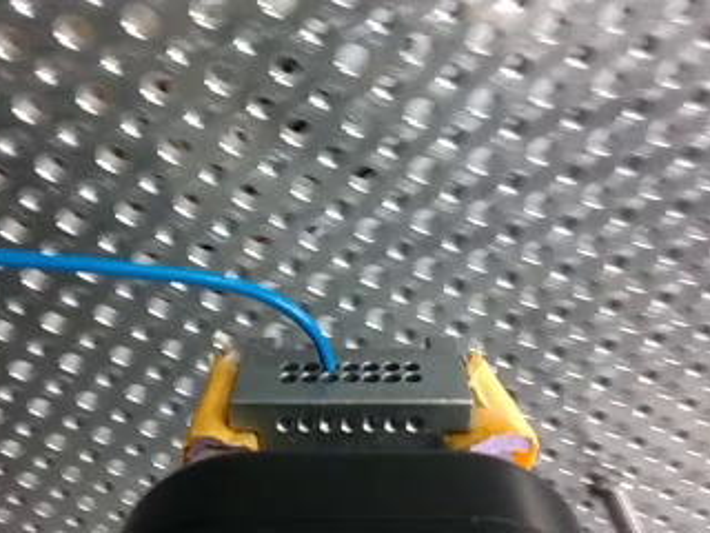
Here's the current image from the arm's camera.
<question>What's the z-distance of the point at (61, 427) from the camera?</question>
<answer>The point at (61, 427) sits about 10.8 inches away.</answer>
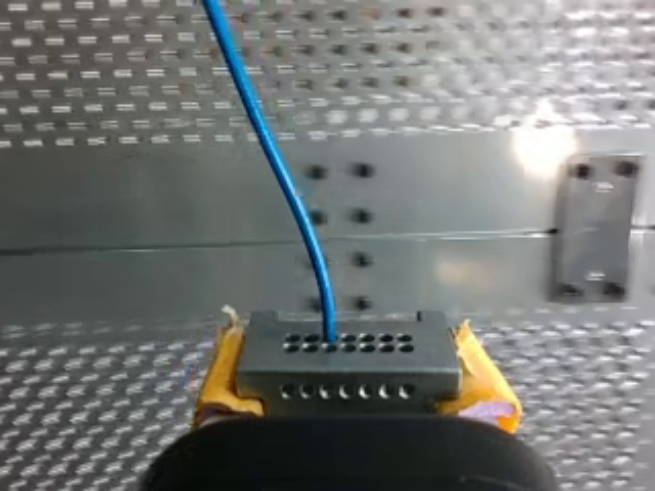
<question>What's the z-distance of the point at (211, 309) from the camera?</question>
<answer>The point at (211, 309) sits about 16.5 inches away.</answer>
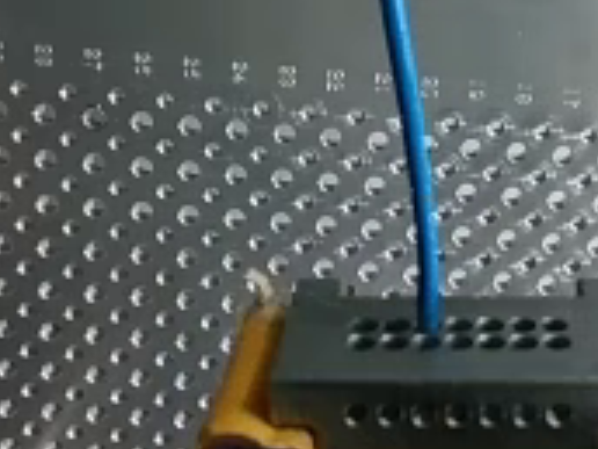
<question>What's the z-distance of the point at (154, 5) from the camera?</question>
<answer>The point at (154, 5) sits about 17.2 inches away.</answer>
